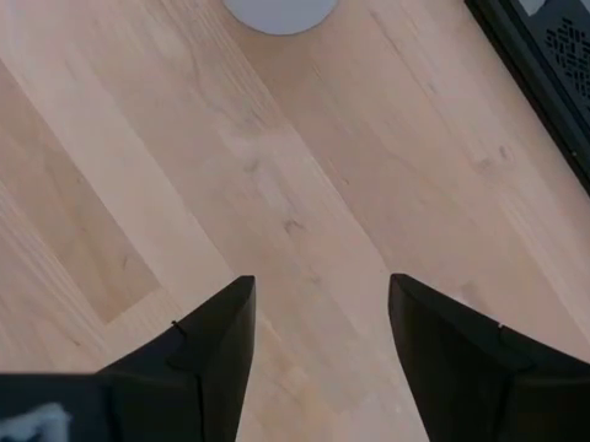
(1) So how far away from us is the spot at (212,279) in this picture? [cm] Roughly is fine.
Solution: The spot at (212,279) sits about 28 centimetres away.
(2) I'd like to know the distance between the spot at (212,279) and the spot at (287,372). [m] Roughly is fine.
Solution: It's about 0.09 metres.
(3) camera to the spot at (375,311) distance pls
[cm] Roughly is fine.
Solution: Approximately 29 centimetres.
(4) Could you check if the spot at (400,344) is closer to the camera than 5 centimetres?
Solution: No.
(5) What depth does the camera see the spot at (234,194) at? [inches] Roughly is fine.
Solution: That's 11 inches.
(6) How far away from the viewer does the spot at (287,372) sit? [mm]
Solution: Estimated at 282 millimetres.
